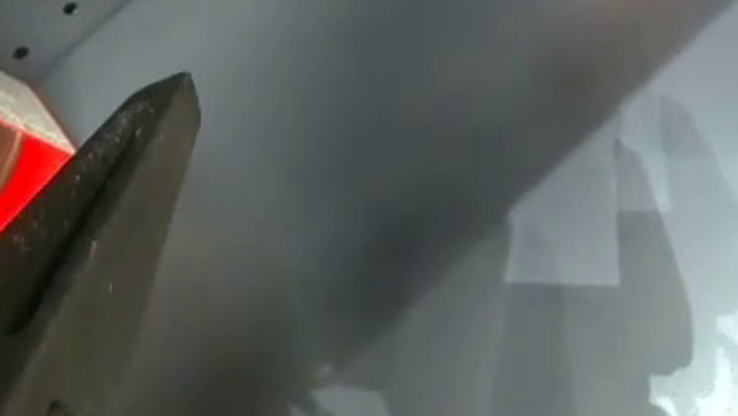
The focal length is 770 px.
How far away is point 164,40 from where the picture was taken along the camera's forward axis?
293 millimetres

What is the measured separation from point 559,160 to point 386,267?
6.4 centimetres

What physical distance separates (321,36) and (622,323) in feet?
0.467

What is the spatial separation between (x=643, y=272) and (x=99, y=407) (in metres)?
0.169

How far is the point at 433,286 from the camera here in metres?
0.237

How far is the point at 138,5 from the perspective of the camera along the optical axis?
0.301 m

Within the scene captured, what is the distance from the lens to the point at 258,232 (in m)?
0.260

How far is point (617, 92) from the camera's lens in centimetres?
23.6

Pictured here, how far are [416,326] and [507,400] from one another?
0.035 m

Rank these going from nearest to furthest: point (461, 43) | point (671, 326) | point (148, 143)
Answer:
point (148, 143) < point (671, 326) < point (461, 43)

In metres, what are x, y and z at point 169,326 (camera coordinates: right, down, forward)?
(-0.065, 0.038, 0.261)

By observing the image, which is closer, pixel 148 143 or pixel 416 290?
pixel 148 143

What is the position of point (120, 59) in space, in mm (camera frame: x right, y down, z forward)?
(-95, -58, 297)

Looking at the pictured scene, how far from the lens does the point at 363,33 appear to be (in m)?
0.268

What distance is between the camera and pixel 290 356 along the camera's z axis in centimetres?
24.5

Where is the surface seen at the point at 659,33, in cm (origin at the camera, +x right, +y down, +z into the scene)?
(9.5, -5.7, 23.7)

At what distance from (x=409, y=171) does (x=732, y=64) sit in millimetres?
108

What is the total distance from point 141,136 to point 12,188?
184mm

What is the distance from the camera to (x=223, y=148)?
0.891 ft

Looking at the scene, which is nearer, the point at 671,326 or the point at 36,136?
the point at 671,326

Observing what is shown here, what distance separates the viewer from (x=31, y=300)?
0.283ft

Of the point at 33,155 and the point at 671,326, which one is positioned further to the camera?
the point at 33,155

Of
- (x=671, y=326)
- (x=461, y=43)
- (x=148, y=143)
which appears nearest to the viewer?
(x=148, y=143)
